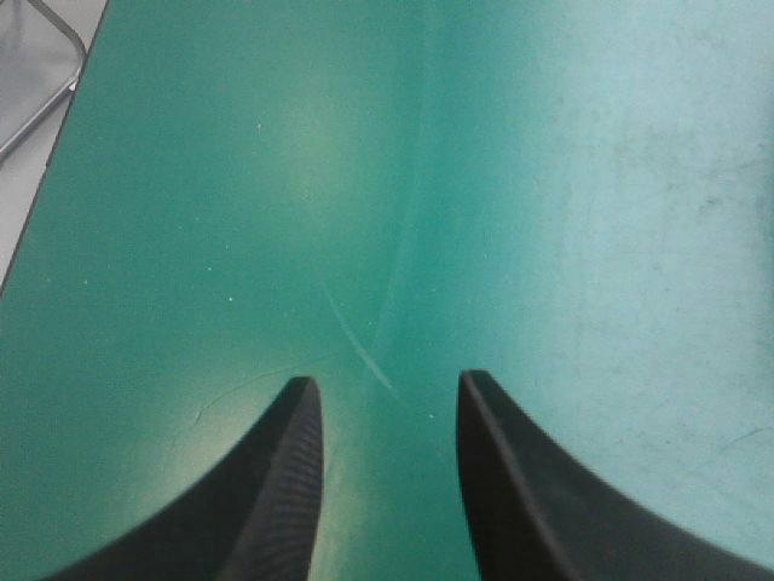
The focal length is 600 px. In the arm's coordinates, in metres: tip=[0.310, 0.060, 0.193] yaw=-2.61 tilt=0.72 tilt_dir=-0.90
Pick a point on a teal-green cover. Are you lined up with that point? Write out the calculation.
Teal-green cover: at (485, 182)
Going straight down, the gripper lands at: (427, 447)
Gap right in the image ≈ 0.033 m
Gap up in the image ≈ 0.115 m
Image right, in the arm's axes = (cos(yaw), sin(yaw)) = (cos(-2.61), sin(-2.61)) = (-0.862, -0.507)
Image up, in the arm's axes = (-sin(yaw), cos(yaw)) = (0.507, -0.862)
Move = gap right × image right + gap up × image up = 0.033 × (-0.862, -0.507) + 0.115 × (0.507, -0.862) = (0.030, -0.116) m
Goal = tip + move = (0.310, 0.060) + (0.030, -0.116) = (0.340, -0.056) m
Distance to move = √(0.030² + (-0.116)²) = 0.120 m
Lined up (within 0.02 m)? 0.120 ≥ 0.02, so no
